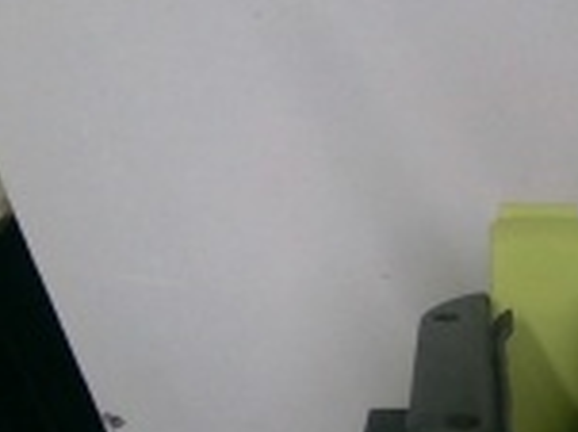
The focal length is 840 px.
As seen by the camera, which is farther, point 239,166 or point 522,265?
point 239,166

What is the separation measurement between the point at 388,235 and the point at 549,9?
0.047m

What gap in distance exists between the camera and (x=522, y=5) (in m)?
0.138

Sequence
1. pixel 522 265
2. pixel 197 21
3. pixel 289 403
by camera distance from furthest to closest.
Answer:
1. pixel 197 21
2. pixel 289 403
3. pixel 522 265

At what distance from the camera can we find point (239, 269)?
0.137 metres

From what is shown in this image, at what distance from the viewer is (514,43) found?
13.7cm

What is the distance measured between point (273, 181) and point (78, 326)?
0.127ft

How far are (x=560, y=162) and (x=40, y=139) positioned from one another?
8.6cm

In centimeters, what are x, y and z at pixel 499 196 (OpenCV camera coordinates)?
(3.4, -0.3, 13.0)

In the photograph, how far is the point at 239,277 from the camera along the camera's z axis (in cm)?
13.7

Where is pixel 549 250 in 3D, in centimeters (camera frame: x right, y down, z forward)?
(2.8, 0.3, 8.6)

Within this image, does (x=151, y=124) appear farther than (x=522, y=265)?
Yes

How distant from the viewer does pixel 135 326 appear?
0.139 metres

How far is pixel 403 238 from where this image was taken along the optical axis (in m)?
0.132

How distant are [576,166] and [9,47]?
0.322 ft

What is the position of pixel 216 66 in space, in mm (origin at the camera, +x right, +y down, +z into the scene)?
(-11, -25, 148)

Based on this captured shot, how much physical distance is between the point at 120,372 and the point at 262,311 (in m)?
0.024

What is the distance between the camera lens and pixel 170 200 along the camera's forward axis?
0.471ft

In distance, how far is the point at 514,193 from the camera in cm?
13.0

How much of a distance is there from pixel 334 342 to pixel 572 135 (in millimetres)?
50

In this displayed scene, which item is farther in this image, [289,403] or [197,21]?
[197,21]

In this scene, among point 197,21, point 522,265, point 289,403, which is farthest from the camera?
point 197,21

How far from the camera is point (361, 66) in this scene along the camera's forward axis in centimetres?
14.2
